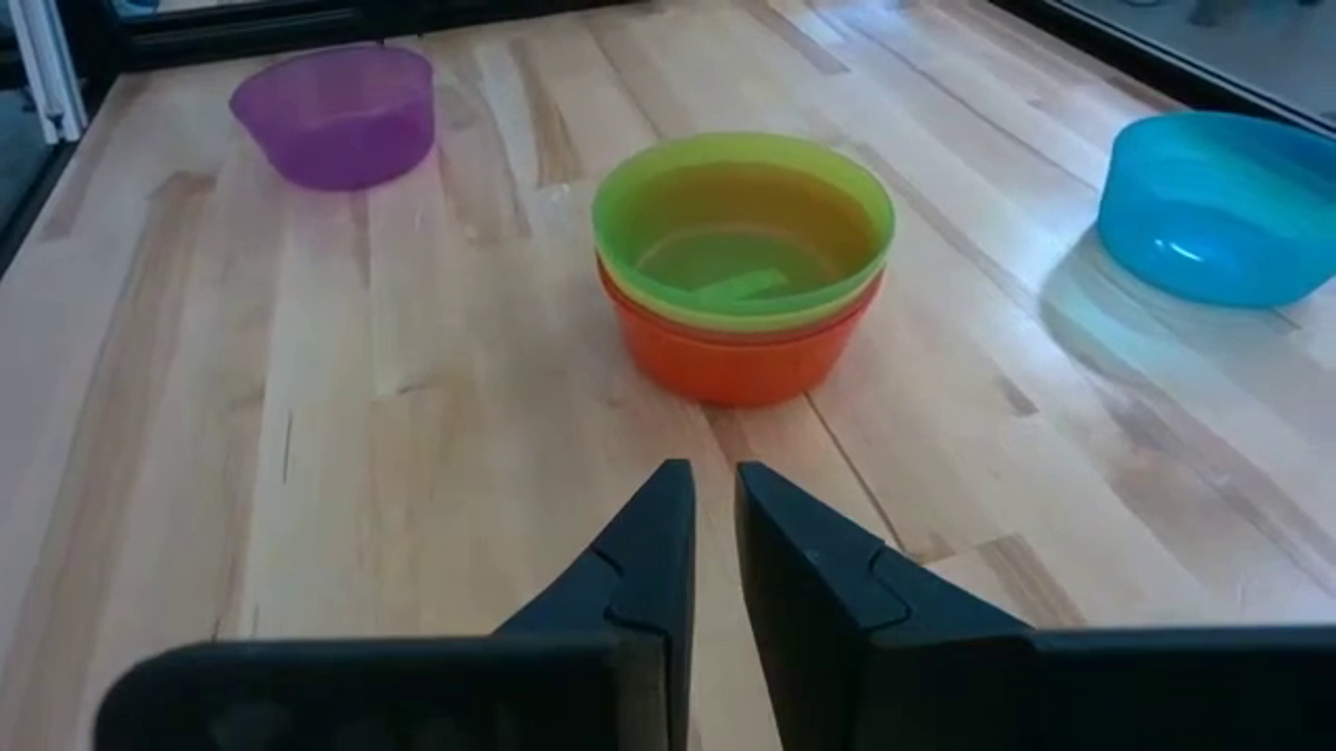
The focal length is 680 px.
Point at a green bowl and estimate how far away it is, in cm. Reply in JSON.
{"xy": [744, 222], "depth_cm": 30.3}
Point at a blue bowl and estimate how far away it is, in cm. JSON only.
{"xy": [1218, 207], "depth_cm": 37.5}
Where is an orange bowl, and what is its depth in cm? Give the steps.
Position in the image: (731, 374)
Edges: (629, 350), (842, 350)
Apparent span = 842 − 629 = 213 px
Physical span ≈ 8.6 cm
Depth = focal length × physical span / apparent span = 680 × 8.6 / 213 = 27.5 cm
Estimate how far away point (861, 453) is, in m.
0.270
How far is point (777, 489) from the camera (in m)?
0.095
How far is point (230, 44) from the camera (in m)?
0.547
